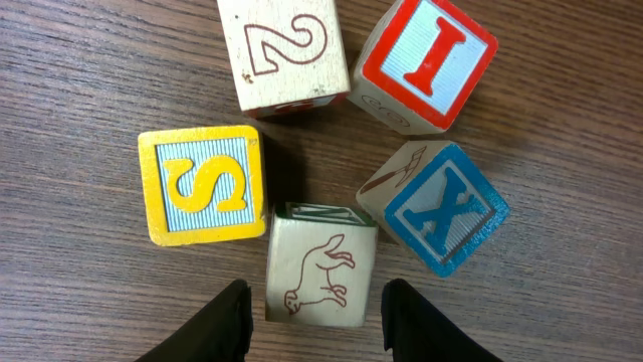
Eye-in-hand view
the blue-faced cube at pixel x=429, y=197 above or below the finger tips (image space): above
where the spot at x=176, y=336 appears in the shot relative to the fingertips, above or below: below
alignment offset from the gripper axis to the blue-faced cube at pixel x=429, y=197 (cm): 3.1 right and 2.8 up
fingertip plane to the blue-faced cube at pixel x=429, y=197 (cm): 1.0
